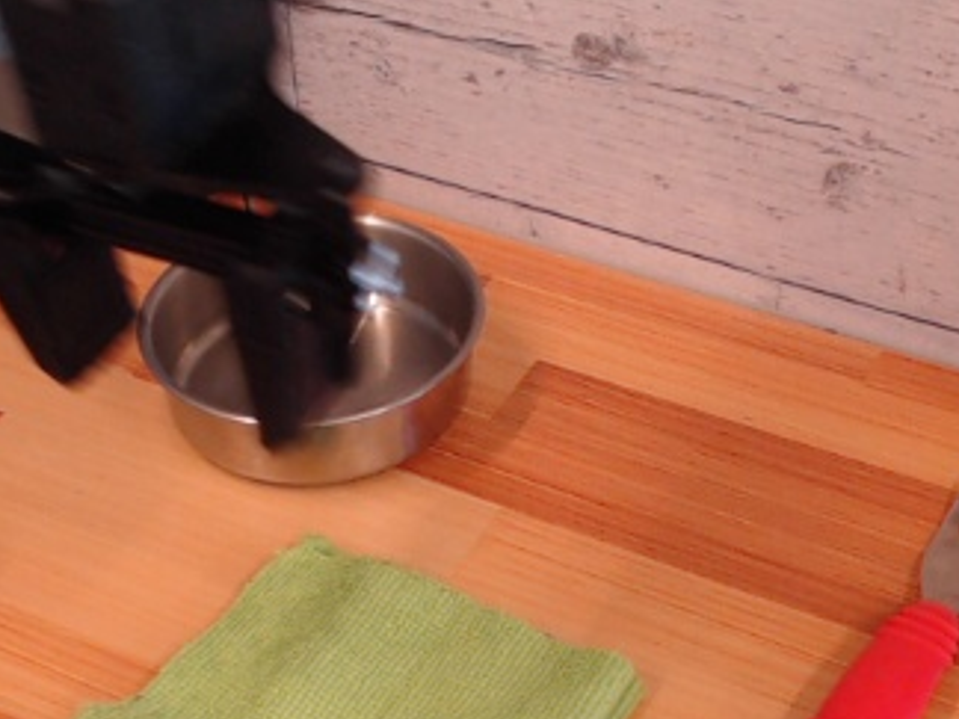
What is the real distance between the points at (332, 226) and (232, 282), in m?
0.022
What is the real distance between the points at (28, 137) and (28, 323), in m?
0.049
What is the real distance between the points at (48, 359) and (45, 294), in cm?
1.6
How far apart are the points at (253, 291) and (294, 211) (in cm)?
1.7
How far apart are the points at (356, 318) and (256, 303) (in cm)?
3.3
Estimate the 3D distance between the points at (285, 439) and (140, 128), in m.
0.071
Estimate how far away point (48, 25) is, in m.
0.312
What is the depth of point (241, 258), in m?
0.332
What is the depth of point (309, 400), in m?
0.370
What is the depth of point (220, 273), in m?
0.334
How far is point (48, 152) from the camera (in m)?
0.336
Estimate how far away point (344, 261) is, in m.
0.334
